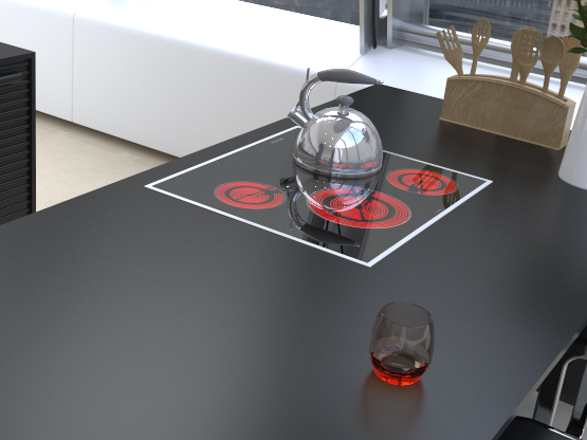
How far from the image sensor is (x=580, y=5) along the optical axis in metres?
2.19

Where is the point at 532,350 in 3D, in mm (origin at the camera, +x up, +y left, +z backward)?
(-214, -391, -1573)

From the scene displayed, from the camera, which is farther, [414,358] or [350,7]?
[350,7]

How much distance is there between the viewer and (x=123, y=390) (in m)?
1.34

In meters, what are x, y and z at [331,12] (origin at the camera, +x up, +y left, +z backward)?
(0.99, -0.18, -4.45)

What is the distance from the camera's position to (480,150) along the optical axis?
2521 millimetres

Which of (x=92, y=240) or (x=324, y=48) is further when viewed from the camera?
(x=324, y=48)

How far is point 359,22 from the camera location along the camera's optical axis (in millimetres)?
4406

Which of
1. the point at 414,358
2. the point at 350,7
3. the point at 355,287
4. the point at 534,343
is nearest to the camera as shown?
the point at 414,358

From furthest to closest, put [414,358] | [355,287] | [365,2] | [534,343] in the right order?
[365,2] → [355,287] → [534,343] → [414,358]

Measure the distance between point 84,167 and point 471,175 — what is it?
2.57 meters

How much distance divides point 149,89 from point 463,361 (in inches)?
129

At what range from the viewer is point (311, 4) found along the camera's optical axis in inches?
177

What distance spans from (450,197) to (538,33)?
0.65 m

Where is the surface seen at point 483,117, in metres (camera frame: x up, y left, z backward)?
(0.29, -0.54, -2.69)

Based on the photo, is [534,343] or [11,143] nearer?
[534,343]

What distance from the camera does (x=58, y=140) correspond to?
4772 millimetres

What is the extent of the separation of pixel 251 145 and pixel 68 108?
2759mm

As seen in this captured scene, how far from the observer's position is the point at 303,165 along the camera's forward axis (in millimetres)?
2269

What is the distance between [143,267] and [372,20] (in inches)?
102

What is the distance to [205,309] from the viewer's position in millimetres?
1579

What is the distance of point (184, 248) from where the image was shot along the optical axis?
1.79 m

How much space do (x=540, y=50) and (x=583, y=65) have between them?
1303 millimetres
